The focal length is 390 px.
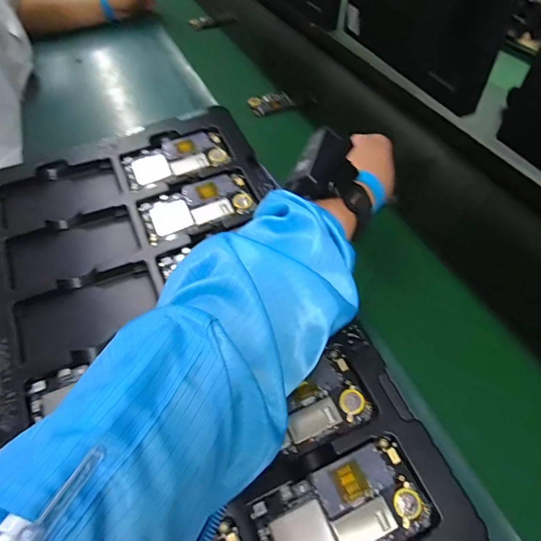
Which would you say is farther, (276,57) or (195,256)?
(276,57)

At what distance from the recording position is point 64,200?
46.1cm

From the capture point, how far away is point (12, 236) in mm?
418

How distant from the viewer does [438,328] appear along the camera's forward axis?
2.052ft

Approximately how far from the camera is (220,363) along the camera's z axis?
21.0 cm

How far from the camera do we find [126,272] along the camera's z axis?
41.4 cm

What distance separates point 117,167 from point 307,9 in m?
0.67

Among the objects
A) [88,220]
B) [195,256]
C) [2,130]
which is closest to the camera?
[195,256]

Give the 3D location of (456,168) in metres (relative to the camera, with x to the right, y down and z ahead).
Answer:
(0.299, -0.165, 0.630)

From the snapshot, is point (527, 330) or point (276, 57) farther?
point (276, 57)

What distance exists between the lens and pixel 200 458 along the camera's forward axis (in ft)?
0.61

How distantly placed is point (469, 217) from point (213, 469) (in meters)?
0.58

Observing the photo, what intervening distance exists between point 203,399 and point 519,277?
0.55 meters

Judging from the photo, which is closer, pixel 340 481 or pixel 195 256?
pixel 195 256

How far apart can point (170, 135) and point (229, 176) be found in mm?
106

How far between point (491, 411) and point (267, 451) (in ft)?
1.41

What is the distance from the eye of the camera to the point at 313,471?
31.4 cm

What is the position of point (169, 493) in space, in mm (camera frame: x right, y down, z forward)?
(-43, 96, 168)

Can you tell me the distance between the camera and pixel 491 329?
57.7 centimetres

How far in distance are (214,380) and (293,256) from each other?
0.350 ft

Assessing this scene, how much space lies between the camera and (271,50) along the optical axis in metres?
0.96

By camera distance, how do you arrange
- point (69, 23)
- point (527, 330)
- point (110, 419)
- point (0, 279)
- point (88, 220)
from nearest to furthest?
point (110, 419)
point (0, 279)
point (88, 220)
point (527, 330)
point (69, 23)

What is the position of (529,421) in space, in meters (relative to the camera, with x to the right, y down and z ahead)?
(0.330, 0.192, 0.498)
